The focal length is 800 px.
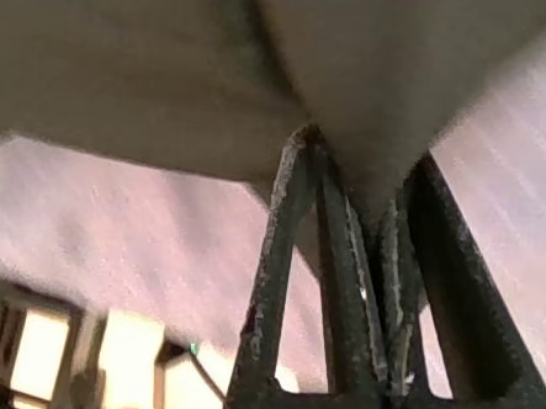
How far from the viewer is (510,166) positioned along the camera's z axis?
0.148m

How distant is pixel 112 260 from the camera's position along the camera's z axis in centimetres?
21.6

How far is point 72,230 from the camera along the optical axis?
21.2cm

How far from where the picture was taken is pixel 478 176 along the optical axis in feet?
0.502
